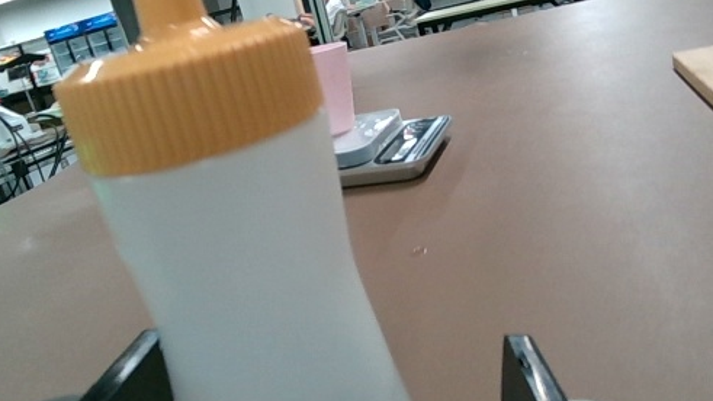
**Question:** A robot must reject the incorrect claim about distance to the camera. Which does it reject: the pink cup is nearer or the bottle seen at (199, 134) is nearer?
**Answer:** The pink cup is nearer.

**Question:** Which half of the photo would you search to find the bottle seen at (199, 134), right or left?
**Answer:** Left.

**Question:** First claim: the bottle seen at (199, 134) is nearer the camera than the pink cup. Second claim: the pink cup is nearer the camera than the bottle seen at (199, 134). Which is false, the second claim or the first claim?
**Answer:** The second claim.

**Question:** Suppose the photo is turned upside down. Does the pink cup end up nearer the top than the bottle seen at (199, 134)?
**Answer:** No.

